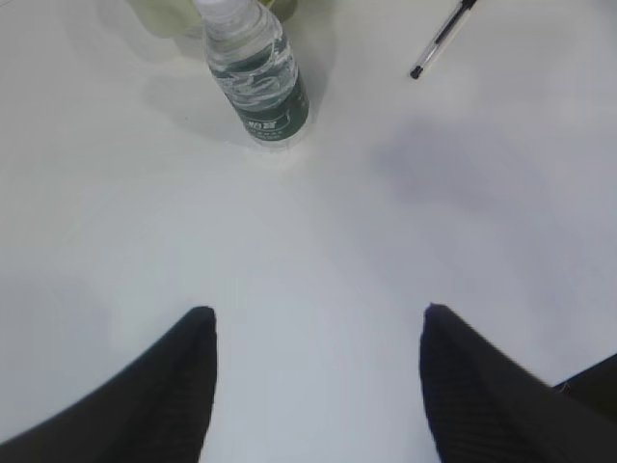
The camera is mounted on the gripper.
1. The loose pen at (441,38), the bottle at (256,72): which is nearer to the fingertips?
the bottle
